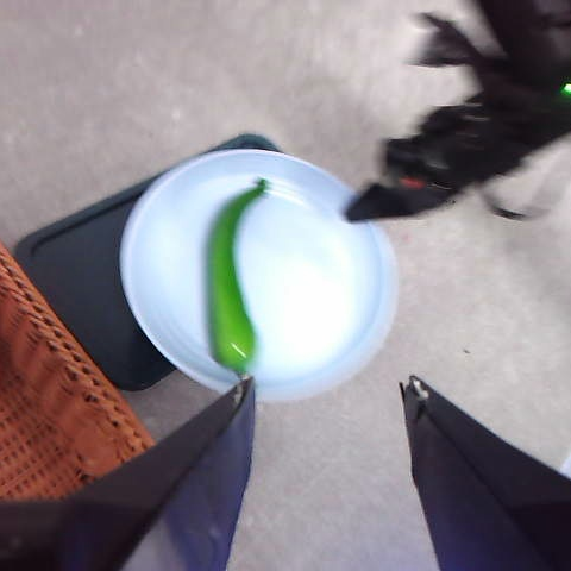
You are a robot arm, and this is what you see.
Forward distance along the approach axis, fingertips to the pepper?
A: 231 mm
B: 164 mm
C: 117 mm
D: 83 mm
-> A
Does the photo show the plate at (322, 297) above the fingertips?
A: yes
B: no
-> A
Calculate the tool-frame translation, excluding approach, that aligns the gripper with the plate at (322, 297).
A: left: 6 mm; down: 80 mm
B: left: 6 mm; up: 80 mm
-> A
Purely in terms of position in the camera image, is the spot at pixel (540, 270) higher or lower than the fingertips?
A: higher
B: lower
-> A
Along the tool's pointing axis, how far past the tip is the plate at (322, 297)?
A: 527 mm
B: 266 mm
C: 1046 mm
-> B
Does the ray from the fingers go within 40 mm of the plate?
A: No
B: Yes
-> A
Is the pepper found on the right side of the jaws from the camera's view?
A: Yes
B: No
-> B
